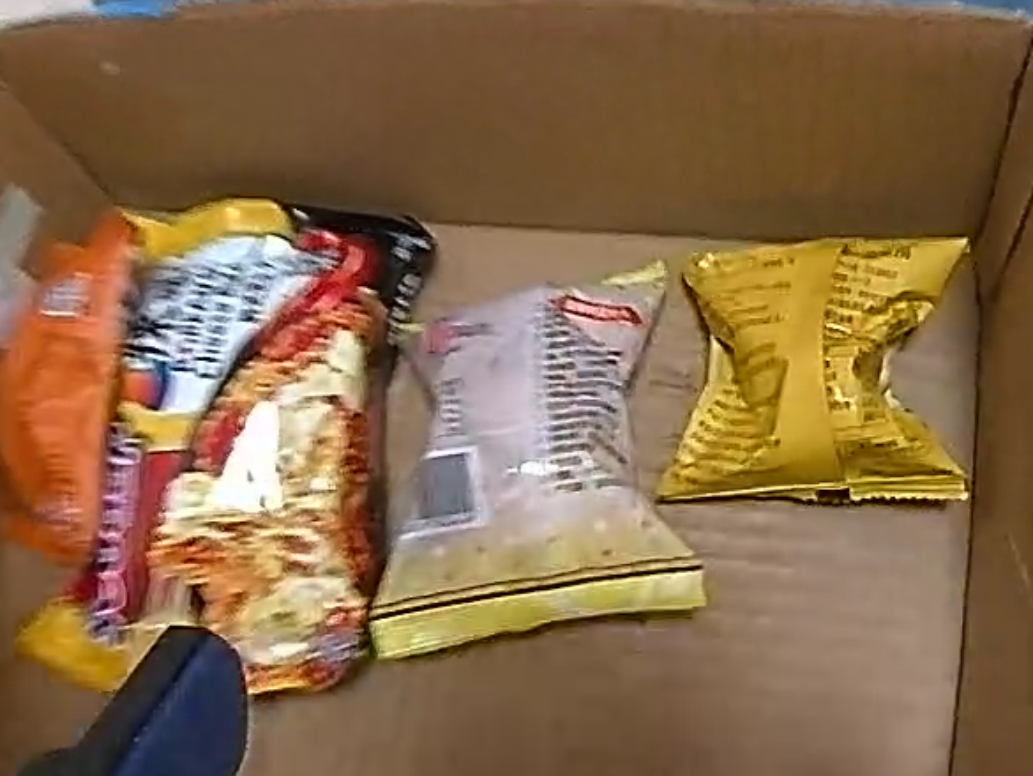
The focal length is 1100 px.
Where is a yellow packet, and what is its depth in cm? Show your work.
Pixel: (797, 407)
Opposite edges: (813, 241), (813, 497)
Size in the image = 497 - 241 = 256 px
Actual size ≈ 7.0 cm
Depth = focal length × actual size / size in the image = 1100 × 7.0 / 256 = 30.1 cm
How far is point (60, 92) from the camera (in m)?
0.32
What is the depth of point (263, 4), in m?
0.28
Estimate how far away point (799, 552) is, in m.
0.30
